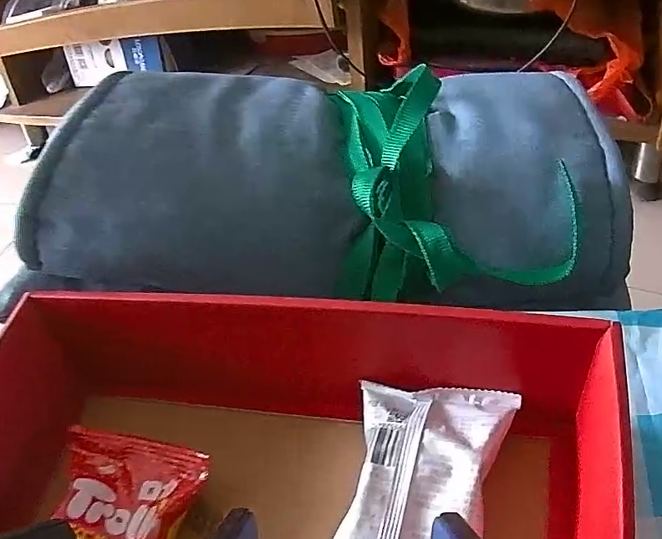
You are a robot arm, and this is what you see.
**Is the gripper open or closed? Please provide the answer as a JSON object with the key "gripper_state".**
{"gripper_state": "open"}

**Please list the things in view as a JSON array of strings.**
["red box", "red packet", "silver packet", "rolled grey-blue fabric bundle", "green ribbon", "blue-and-white checked cloth", "wooden shelving", "orange fabric or plastic material", "dark gripper tips"]

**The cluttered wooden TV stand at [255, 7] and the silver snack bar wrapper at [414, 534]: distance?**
705 mm.

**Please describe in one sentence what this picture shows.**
The picture shows an open red box containing a red packet and a silver packet, with a rolled grey-blue fabric bundle tied with green ribbon behind it and cluttered wooden shelving in the background.

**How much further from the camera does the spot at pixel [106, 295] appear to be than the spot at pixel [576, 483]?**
45 mm.

